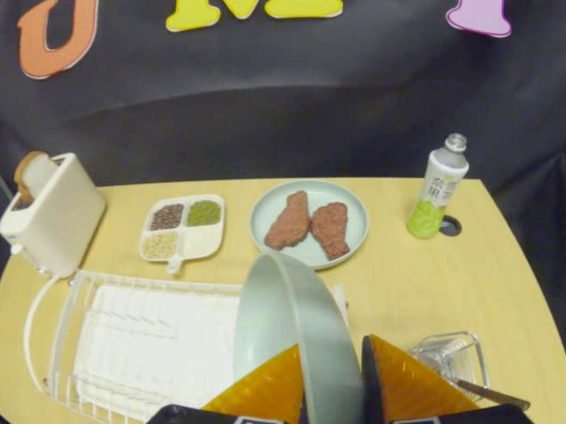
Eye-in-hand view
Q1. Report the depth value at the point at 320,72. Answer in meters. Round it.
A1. 0.55

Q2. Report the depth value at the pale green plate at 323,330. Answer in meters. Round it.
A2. 0.11

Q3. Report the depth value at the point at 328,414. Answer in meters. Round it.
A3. 0.08

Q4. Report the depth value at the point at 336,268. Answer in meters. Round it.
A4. 0.45

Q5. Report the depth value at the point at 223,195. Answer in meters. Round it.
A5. 0.62

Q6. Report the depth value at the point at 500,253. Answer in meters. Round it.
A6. 0.43

